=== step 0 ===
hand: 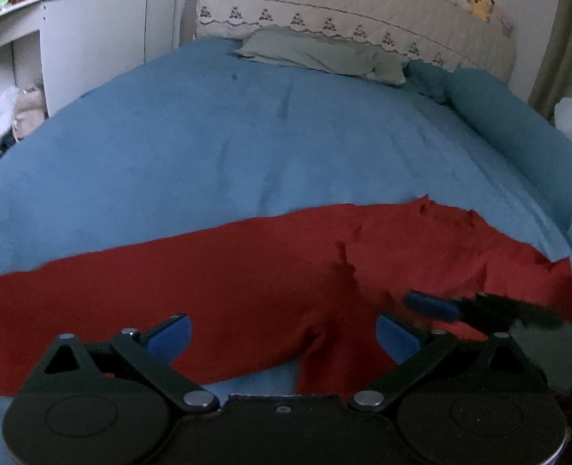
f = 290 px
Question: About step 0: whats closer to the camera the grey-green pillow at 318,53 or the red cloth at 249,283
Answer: The red cloth.

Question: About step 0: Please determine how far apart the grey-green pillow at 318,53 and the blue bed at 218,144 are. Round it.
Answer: About 29 inches.

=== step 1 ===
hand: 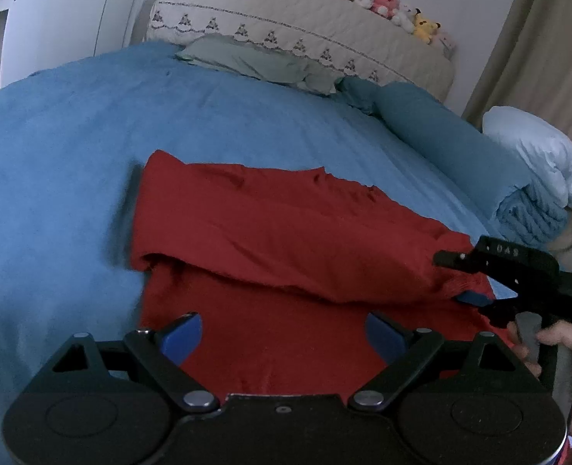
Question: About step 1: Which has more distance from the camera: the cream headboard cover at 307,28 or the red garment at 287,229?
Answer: The cream headboard cover.

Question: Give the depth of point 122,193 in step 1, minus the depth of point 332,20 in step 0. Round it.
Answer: -32 inches.

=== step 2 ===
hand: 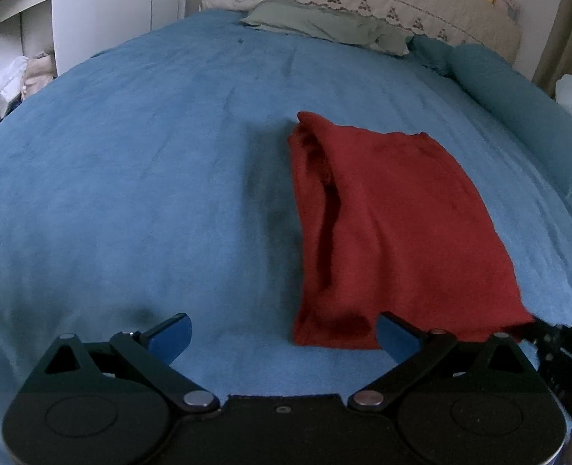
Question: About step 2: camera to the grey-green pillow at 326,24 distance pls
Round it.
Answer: About 33 inches.

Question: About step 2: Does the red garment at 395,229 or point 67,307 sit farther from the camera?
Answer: The red garment at 395,229.

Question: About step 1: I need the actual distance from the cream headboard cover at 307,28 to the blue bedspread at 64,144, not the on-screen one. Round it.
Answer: About 54 inches.

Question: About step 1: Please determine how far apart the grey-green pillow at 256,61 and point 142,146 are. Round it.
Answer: About 33 inches.

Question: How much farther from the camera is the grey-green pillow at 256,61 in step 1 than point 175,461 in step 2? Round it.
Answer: 36 inches.

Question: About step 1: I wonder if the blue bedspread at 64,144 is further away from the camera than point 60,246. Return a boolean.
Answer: True

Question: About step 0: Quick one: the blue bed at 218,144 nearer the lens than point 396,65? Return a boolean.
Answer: True

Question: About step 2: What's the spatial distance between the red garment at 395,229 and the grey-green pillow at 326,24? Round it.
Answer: About 40 inches.

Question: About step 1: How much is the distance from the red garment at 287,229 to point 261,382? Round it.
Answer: About 5 inches.

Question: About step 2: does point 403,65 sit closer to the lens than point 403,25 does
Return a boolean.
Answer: True

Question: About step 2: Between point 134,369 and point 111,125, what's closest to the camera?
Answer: Point 134,369.

